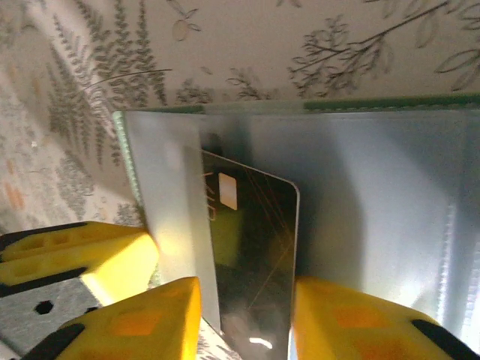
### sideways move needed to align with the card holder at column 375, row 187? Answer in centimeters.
right 3.2 centimetres

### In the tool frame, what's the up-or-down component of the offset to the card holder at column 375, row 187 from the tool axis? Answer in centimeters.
up 3.9 centimetres

